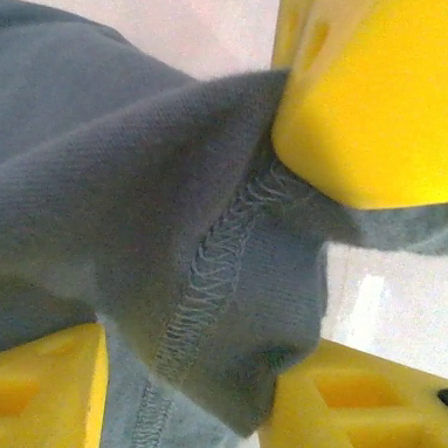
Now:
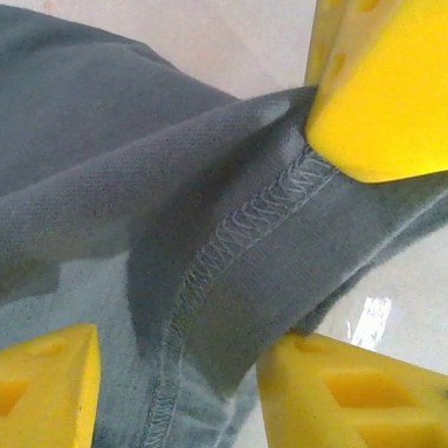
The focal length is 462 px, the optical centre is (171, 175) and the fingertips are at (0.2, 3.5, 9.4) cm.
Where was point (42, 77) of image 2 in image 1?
out of view
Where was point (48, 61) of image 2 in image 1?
[3, 45]
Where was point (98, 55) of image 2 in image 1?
[59, 40]
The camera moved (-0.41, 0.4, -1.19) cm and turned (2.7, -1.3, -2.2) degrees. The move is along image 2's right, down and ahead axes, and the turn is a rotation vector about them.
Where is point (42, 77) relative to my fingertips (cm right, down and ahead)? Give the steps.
In image 1: out of view, so can't triangulate
Depth by eye ≈ 18.1 cm
Right of the camera = (x - centre x) × depth / focal length = (42 - 171) × 18.1 / 462 = -5.1 cm
Down from the camera = (y - centre y) × depth / focal length = (77 - 175) × 18.1 / 462 = -3.8 cm
Offset = (right, down, depth) - fingertips = (-5.1, -3.8, 18.1) - (0.2, 3.5, 9.4) = (-5.3, -7.3, 8.7) cm
If I closed now, would that point be between the fingertips? no
